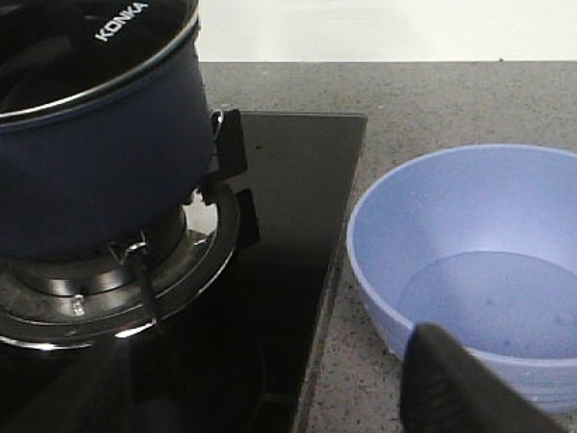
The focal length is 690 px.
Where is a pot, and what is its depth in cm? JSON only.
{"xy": [52, 134], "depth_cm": 30.5}
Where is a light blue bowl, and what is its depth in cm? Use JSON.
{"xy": [556, 265], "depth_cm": 36.5}
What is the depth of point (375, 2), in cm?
59.6
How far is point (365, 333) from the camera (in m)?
0.370
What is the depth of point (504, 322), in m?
0.355
